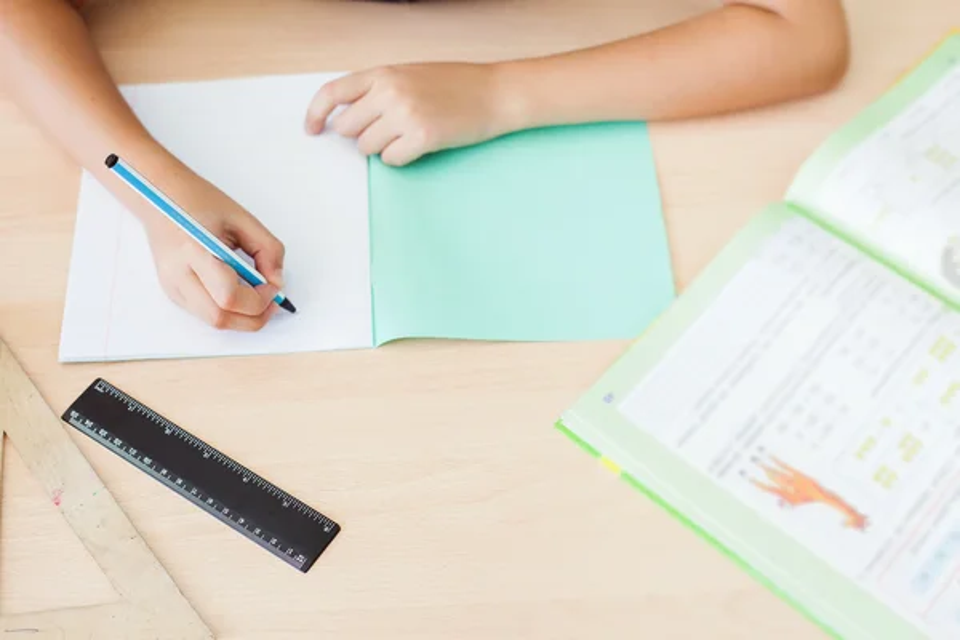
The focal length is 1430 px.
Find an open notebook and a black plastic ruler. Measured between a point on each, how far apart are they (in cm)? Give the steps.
Open notebook: pixel (383, 232), depth ≈ 83.9 cm
Black plastic ruler: pixel (204, 476), depth ≈ 75.9 cm
Difference in the image plane ≈ 16.1 cm
Depth difference = 83.9 - 75.9 = 8.0 cm
Straight-line distance = sqrt(difference in the image plane^2 + depth difference^2) = sqrt(16.1^2 + 8.0^2) = 18.0 cm
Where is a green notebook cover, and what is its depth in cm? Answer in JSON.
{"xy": [520, 239], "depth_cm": 83.4}
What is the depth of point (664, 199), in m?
0.85
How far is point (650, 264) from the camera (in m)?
0.82
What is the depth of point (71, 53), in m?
0.88
